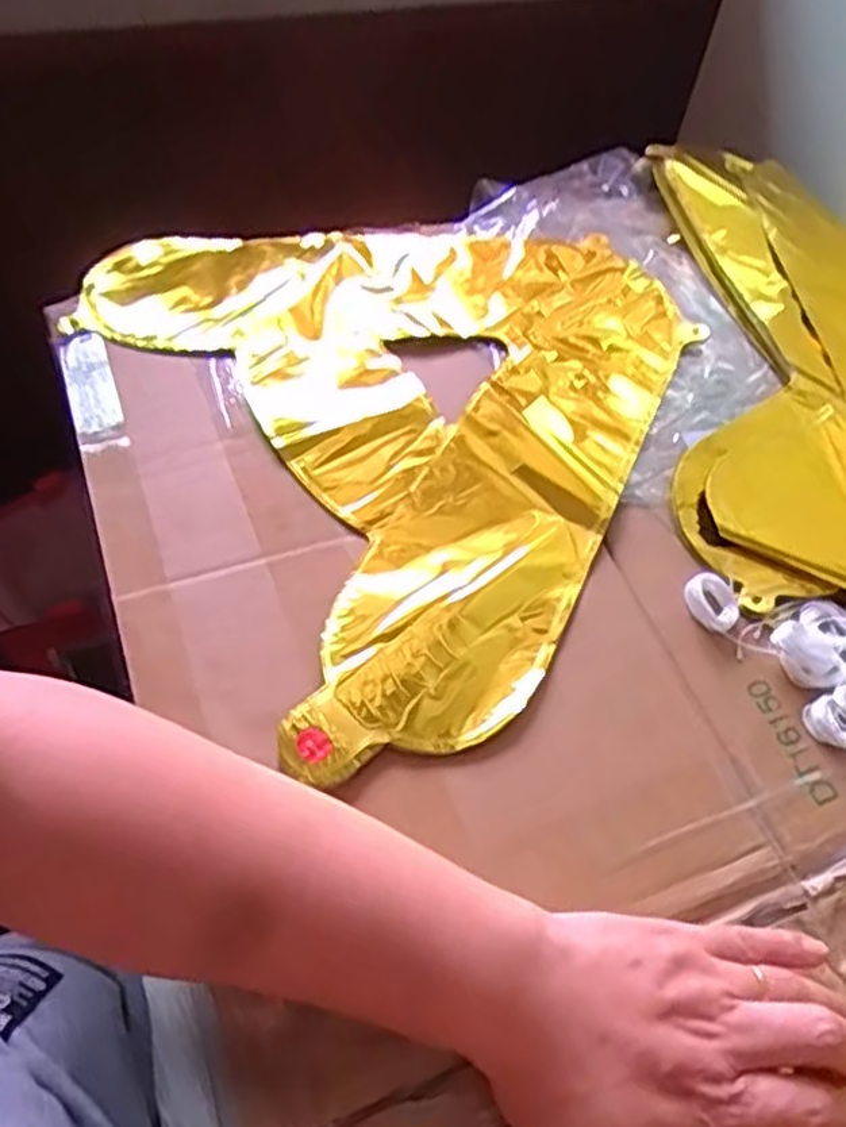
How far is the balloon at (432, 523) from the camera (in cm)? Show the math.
Opposite edges: (64, 330), (703, 330)
Actual size: about 38.0 cm
Size in pixels = 703 - 64 = 639 px
Focal length: about 860 px
Depth = focal length * actual size / size in pixels = 860 * 38.0 / 639 = 51.1 cm
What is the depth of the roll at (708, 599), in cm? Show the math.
Opposite edges: (688, 579), (735, 626)
Actual size: about 3.4 cm
Size in pixels = sqrt((735 - 688)^2 + (626 - 579)^2) = 66 px
Depth = focal length * actual size / size in pixels = 860 * 3.4 / 66 = 44.3 cm
